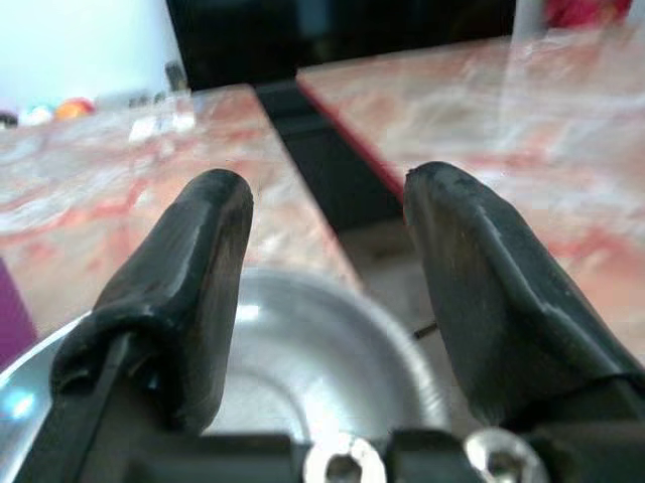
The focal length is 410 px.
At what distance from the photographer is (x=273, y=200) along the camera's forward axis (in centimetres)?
39.5

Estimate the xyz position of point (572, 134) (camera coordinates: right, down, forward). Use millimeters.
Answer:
(268, -109, 432)

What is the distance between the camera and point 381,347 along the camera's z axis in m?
0.192

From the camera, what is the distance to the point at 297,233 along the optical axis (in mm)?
334

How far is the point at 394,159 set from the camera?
1.372ft

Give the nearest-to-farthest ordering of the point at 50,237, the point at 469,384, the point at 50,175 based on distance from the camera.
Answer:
the point at 469,384 < the point at 50,237 < the point at 50,175

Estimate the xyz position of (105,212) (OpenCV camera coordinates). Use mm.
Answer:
(-218, -23, 409)

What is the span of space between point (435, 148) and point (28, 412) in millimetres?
396

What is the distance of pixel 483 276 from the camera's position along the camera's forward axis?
2.49 inches

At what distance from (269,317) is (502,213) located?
175 mm

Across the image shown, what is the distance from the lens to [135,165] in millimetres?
512

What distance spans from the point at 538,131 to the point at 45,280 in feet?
1.627

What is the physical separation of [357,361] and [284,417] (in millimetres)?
42

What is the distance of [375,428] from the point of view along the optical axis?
16.9 centimetres

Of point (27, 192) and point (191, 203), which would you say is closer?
point (191, 203)

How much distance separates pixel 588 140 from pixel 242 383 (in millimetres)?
418

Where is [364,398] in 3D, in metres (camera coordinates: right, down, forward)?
(0.019, 0.073, 0.182)

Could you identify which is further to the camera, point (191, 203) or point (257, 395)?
point (257, 395)

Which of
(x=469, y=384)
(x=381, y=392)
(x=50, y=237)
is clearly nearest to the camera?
(x=469, y=384)

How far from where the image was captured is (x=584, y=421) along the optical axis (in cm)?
6.2

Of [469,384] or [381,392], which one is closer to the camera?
[469,384]

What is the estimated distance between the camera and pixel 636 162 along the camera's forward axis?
0.365m

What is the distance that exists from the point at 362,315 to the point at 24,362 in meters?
0.164
